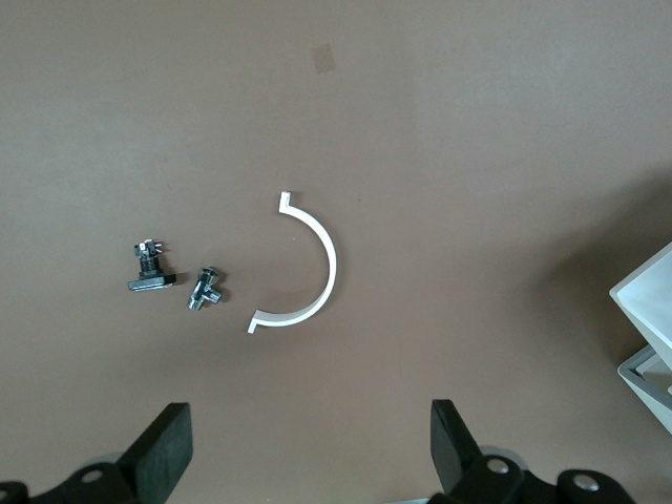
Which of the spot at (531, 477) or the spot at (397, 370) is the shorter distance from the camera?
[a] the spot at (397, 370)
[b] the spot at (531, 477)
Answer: [b]
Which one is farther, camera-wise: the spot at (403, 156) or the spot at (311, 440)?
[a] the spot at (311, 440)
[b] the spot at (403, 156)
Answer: [a]
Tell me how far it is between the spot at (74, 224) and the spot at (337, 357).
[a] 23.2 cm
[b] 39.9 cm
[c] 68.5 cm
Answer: [b]
